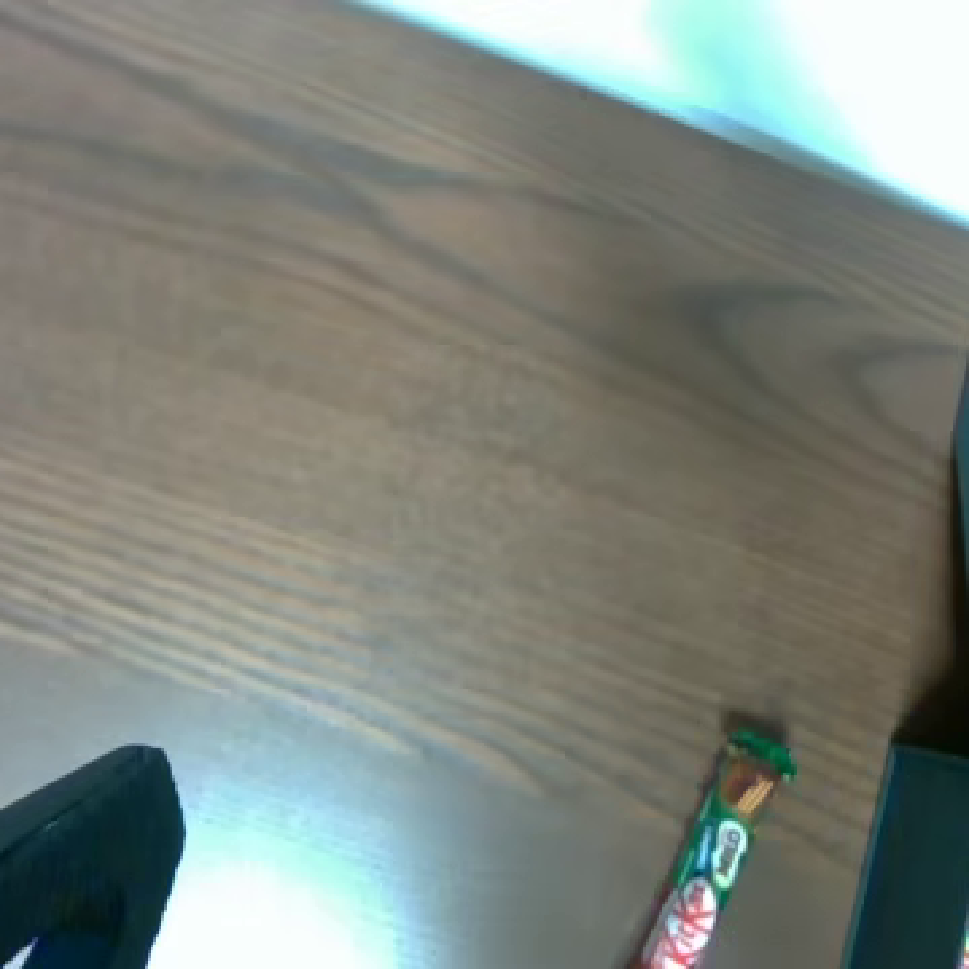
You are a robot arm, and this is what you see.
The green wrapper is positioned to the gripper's right.
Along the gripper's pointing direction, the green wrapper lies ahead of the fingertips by 9.1 inches.
